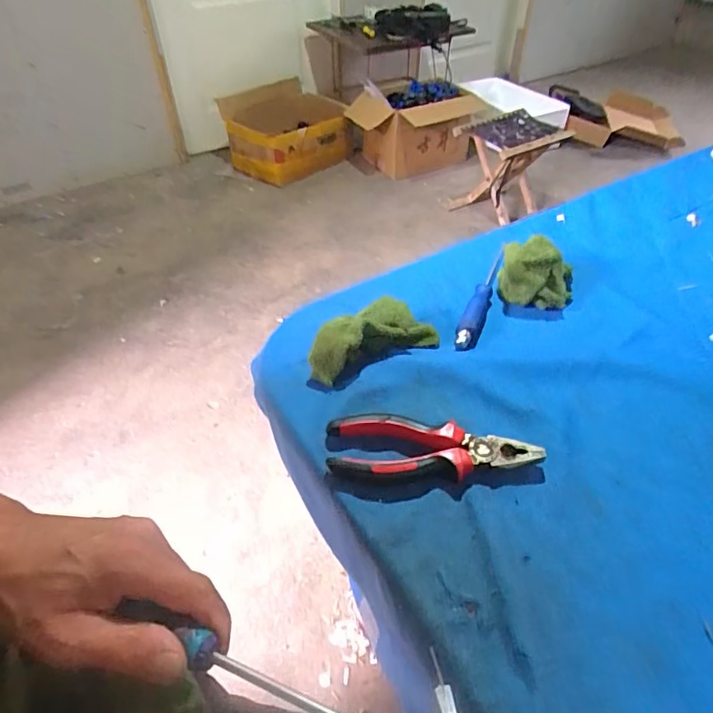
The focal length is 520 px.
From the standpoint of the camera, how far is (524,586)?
1.088 ft

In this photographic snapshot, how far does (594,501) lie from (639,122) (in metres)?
2.459

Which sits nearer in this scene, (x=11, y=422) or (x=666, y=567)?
(x=666, y=567)

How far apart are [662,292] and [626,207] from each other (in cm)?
19.0

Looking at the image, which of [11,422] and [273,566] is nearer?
[273,566]

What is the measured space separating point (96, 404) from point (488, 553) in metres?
1.194

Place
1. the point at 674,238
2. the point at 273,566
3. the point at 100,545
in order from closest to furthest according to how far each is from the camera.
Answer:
the point at 100,545 < the point at 674,238 < the point at 273,566

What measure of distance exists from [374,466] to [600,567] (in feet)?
0.535

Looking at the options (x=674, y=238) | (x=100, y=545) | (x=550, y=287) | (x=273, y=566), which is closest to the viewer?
(x=100, y=545)

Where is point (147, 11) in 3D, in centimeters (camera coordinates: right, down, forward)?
(-76.3, -126.7, 188.2)

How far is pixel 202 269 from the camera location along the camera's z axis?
1697 mm

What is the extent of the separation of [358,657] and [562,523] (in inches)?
26.83

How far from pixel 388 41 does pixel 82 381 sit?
1.770 meters

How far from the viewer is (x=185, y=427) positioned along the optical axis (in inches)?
49.24

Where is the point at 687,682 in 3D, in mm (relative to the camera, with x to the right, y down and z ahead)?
(187, 184, 293)

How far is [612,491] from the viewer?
1.248 ft

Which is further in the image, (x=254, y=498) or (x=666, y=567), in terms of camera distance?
(x=254, y=498)

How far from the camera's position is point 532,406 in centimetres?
43.3

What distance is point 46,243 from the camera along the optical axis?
5.868ft

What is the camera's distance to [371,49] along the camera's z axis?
2.110 meters

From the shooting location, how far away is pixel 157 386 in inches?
52.64

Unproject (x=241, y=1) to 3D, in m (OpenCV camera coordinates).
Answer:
(-0.490, -1.512, 2.172)

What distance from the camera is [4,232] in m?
1.802
